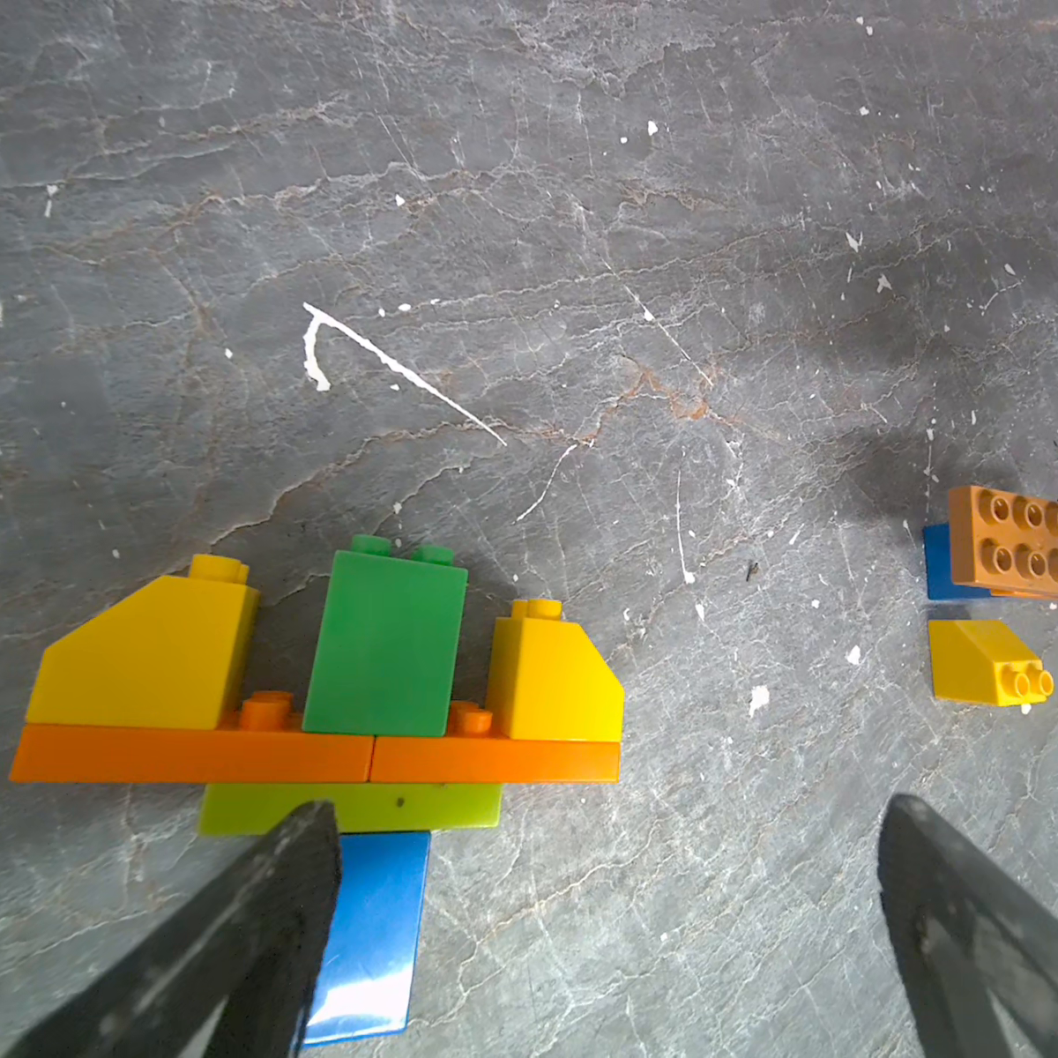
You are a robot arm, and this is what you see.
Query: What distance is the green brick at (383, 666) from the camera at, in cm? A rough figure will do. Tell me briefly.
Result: The distance from the camera to the green brick at (383, 666) is 14 centimetres.
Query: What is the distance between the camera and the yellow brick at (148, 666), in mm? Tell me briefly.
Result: Measured from the camera, the yellow brick at (148, 666) is 119 millimetres away.
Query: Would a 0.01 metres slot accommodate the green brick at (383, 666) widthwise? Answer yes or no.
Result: No
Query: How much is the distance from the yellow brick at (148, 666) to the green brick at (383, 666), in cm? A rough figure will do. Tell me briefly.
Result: The distance from the yellow brick at (148, 666) to the green brick at (383, 666) is 4 centimetres.
